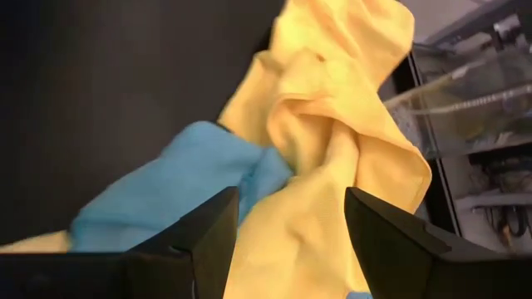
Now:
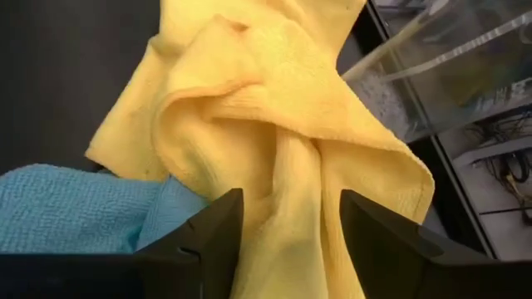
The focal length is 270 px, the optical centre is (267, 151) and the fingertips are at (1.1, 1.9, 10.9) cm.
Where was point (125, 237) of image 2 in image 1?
[245, 175]
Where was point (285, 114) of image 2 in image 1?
[345, 116]
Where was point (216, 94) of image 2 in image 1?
[308, 99]
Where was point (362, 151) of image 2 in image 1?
[388, 149]
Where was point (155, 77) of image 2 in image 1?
[260, 80]
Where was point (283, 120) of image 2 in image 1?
[343, 119]
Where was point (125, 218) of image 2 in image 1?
[247, 164]
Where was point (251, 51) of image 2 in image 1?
[328, 76]
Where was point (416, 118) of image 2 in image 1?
[429, 145]
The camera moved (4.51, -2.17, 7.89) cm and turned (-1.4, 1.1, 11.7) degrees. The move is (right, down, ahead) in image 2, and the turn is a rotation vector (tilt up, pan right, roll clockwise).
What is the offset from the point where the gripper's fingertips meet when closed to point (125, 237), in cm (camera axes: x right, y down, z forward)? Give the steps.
Same point in image 1: (245, 175)
Lens distortion: small
Corrected for the turn = (245, 175) rotated by (1.4, -1.1, -11.7) degrees = (245, 173)
Shift in x = 245 - 125 = 120 px
Pixels from centre = 245 - 267 = -22 px
Depth = (focal length * move right - pixels from centre * move ahead) / shift = (270 * 4.51 - (-22) * 7.89) / 120 = (1217.7 - (-173.58)) / 120 = 1391.28 / 120 = 11.6 cm
Right of the camera = (x - centre x) * depth / focal length = (125 - 267) * 11.6 / 270 = -6.1 cm
Down from the camera = (y - centre y) * depth / focal length = (237 - 151) * 11.6 / 270 = 3.7 cm
Offset = (right, down, depth) - fingertips = (-6.1, 3.7, 11.6) - (1.1, 1.9, 10.9) = (-7.2, 1.8, 0.7) cm
Between the fingers? no
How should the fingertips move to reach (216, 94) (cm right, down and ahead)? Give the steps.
Same point in image 1: (308, 99)
Lens distortion: small
Corrected for the turn = (308, 99) rotated by (1.4, -1.1, -11.7) degrees = (291, 86)
Shift in x = 291 - 216 = 75 px
Pixels from centre = 291 - 267 = 24 px
Depth = (focal length * move right - pixels from centre * move ahead) / shift = (270 * 4.51 - 24 * 7.89) / 75 = (1217.7 - 189.36) / 75 = 1028.34 / 75 = 13.7 cm
Right of the camera = (x - centre x) * depth / focal length = (216 - 267) * 13.7 / 270 = -2.6 cm
Down from the camera = (y - centre y) * depth / focal length = (94 - 151) * 13.7 / 270 = -2.9 cm
Offset = (right, down, depth) - fingertips = (-2.6, -2.9, 13.7) - (1.1, 1.9, 10.9) = (-3.7, -4.8, 2.8) cm
Between the fingers? no
